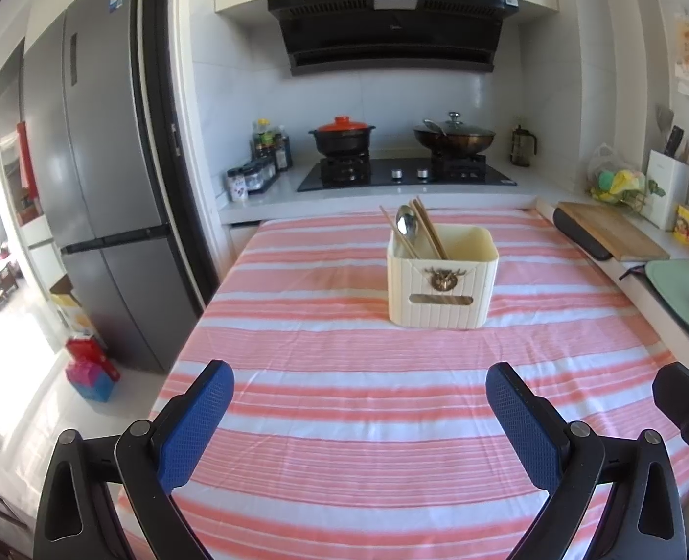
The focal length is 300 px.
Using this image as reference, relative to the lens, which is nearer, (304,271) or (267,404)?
(267,404)

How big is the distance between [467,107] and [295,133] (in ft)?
2.659

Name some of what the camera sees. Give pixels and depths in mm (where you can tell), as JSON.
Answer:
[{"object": "cream utensil holder", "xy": [442, 279], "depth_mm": 405}, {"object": "metal spoon", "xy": [406, 225], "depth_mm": 489}, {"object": "stove", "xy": [405, 174], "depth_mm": 1015}, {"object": "pink striped tablecloth", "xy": [361, 419], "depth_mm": 341}, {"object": "fridge", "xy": [101, 189]}]

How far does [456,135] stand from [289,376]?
902 mm

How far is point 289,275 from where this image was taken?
24.74 inches

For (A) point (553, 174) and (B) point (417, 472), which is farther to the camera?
(A) point (553, 174)

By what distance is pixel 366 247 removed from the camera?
701mm

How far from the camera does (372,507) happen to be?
0.244m

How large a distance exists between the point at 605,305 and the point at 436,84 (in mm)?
1165

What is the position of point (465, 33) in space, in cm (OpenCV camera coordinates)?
(46.8, -99.0, 83.4)

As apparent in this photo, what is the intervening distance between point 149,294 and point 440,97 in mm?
1510

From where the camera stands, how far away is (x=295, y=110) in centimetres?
122.2

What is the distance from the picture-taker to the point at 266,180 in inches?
42.38

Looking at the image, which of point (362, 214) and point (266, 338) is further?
point (362, 214)

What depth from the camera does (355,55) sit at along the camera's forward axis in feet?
3.263

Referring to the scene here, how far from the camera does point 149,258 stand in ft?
3.102

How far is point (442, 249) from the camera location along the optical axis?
47.5cm

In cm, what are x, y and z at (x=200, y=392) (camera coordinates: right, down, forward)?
(-4.7, 3.6, 8.5)
